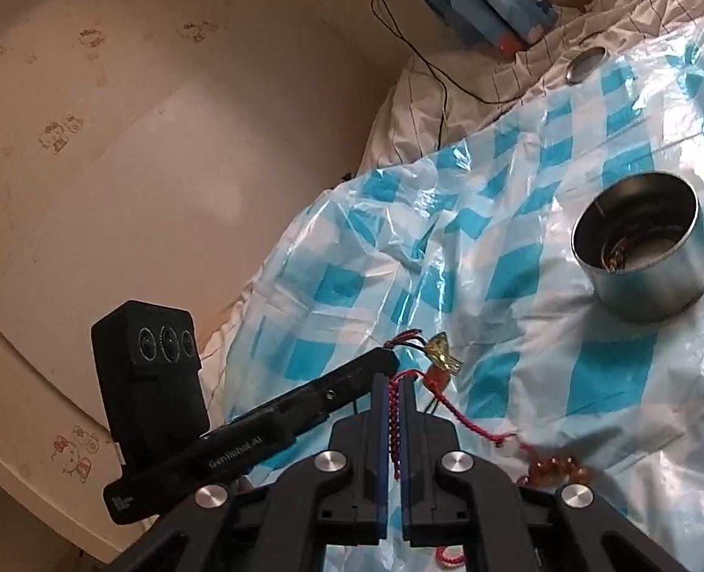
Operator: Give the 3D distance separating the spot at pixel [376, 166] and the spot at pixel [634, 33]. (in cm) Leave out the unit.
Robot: 58.5
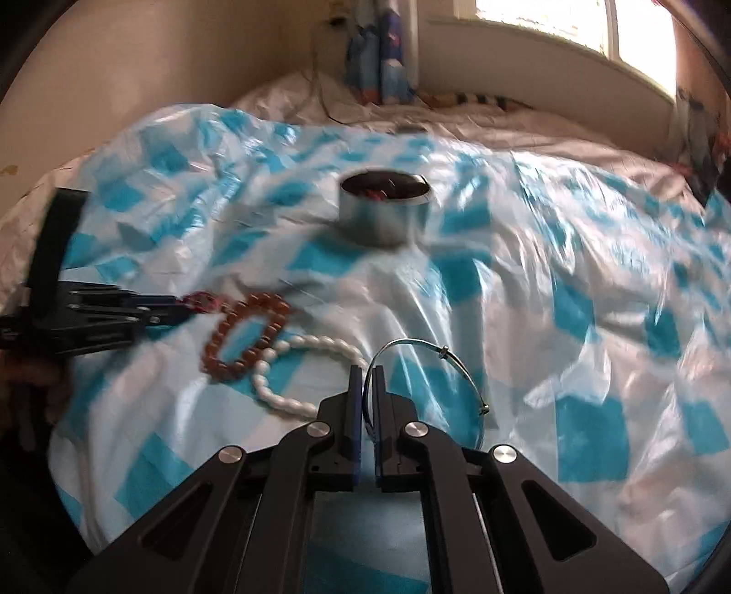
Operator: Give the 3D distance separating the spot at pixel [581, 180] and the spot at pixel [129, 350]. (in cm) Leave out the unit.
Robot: 67.6
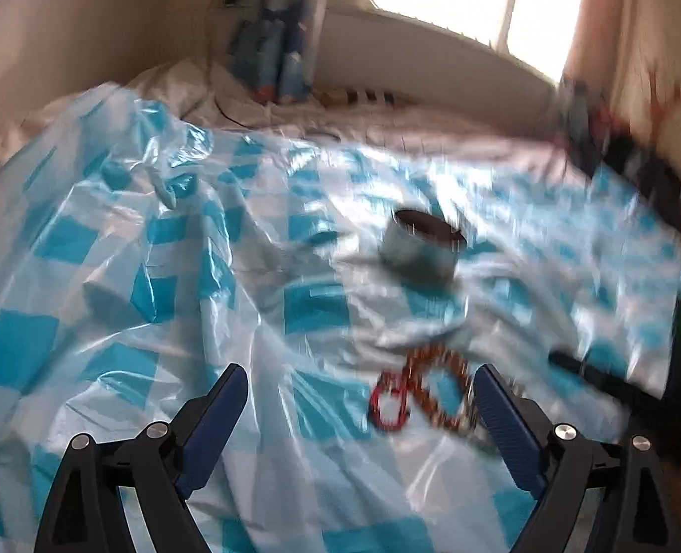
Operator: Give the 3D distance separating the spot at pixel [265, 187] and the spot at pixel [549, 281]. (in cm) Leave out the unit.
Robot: 43.5
